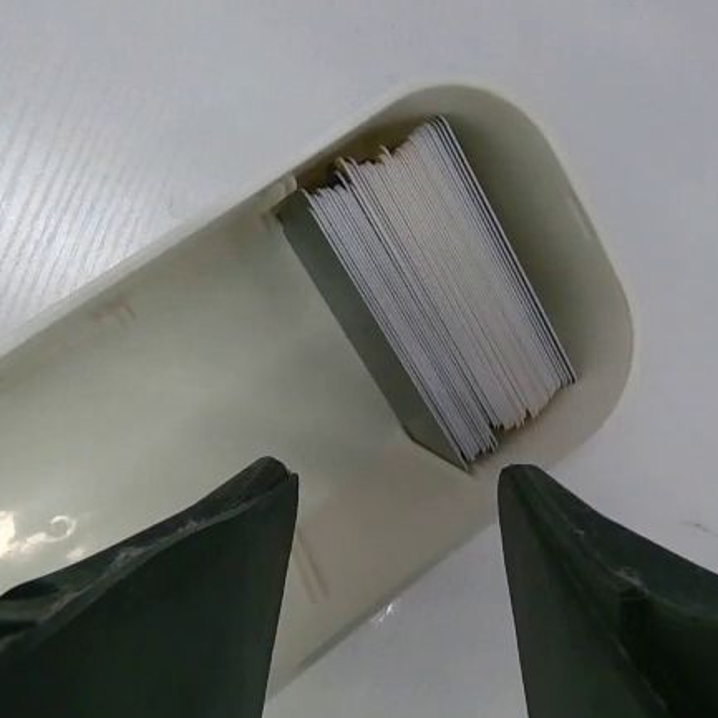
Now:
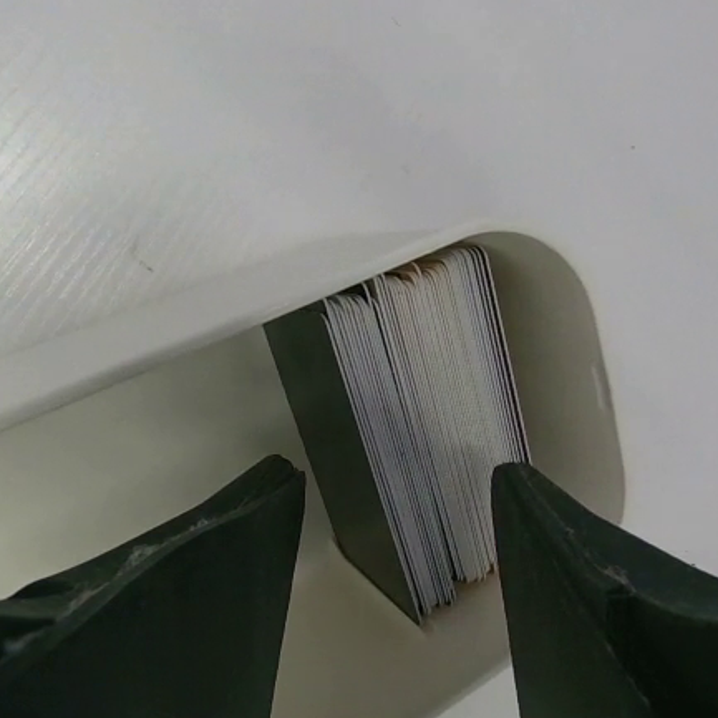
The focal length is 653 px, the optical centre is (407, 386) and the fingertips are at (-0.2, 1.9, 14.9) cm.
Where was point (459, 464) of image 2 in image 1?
[473, 326]
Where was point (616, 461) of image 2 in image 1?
[616, 290]
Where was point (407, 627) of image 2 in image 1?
[455, 475]
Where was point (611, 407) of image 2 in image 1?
[595, 234]
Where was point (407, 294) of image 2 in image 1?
[382, 177]
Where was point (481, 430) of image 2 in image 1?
[486, 288]
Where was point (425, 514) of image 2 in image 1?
[450, 375]
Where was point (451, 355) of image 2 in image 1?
[440, 226]
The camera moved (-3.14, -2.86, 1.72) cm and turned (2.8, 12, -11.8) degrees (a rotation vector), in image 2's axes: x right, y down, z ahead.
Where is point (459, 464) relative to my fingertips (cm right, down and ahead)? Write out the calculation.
In image 1: (473, 326)
Lens distortion: small
Without the rotation = (473, 326) rotated by (-2.8, -12, 11.8) degrees = (344, 359)
Disparity in x = 344 - 459 = -115 px
Pixels from centre = 344 - 407 = -63 px
Depth = (focal length * move right - pixels from centre * move ahead) / disparity = (653 * (-3.14) - (-63) * 1.72) / (-115) = (-2050.42 - (-108.36)) / (-115) = -1942.06 / (-115) = 16.9 cm
Right of the camera = (x - centre x) * depth / focal length = (459 - 407) * 16.9 / 653 = 1.3 cm
Down from the camera = (y - centre y) * depth / focal length = (464 - 386) * 16.9 / 653 = 2.0 cm
From the fingertips = (right, down, depth) - fingertips = (1.3, 2.0, 16.9) - (-0.2, 1.9, 14.9) = (1.5, 0.1, 2.0) cm
Between the fingers? maybe
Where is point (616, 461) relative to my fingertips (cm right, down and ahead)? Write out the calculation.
In image 1: (616, 290)
Lens distortion: small
Without the rotation = (616, 290) rotated by (-2.8, -12, 11.8) degrees = (484, 355)
Disparity in x = 484 - 616 = -132 px
Pixels from centre = 484 - 407 = 77 px
Depth = (focal length * move right - pixels from centre * move ahead) / disparity = (653 * (-3.14) - 77 * 1.72) / (-132) = (-2050.42 - 132.44) / (-132) = -2182.86 / (-132) = 16.5 cm
Right of the camera = (x - centre x) * depth / focal length = (616 - 407) * 16.5 / 653 = 5.3 cm
Down from the camera = (y - centre y) * depth / focal length = (461 - 386) * 16.5 / 653 = 1.9 cm
From the fingertips = (right, down, depth) - fingertips = (5.3, 1.9, 16.5) - (-0.2, 1.9, 14.9) = (5.5, 0.0, 1.6) cm
Between the fingers? no
